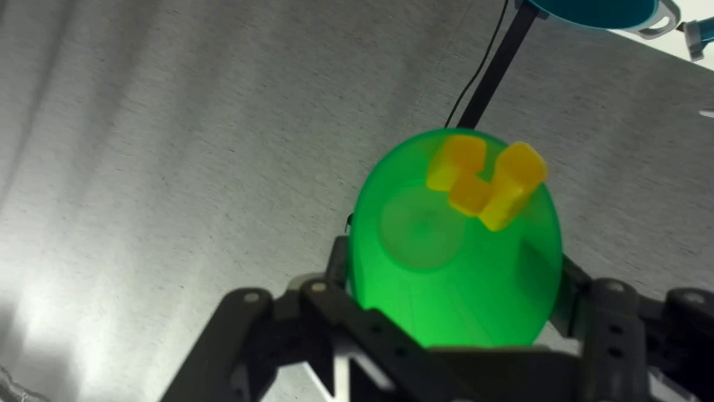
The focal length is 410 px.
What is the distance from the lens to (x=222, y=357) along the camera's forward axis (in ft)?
0.298

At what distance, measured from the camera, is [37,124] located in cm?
156.4

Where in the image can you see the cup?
(424,301)

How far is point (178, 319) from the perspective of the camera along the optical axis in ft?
4.366

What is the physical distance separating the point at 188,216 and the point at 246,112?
382mm

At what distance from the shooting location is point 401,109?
1.032 meters

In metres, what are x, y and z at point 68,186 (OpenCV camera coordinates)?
(-1.070, -0.057, 1.507)

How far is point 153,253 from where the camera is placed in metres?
1.356

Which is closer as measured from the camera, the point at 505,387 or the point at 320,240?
the point at 505,387

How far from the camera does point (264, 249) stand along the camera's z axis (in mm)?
1192

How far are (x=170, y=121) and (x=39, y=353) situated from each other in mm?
1109

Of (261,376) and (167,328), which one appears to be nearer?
(261,376)

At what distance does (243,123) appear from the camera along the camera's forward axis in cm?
121.0

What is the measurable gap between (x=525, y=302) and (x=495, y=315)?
0.040 ft

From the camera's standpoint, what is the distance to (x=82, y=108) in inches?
57.84

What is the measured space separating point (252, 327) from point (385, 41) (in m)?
1.046

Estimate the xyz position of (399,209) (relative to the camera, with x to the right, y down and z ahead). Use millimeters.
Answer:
(16, 3, 163)

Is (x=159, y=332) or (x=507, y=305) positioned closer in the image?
(x=507, y=305)
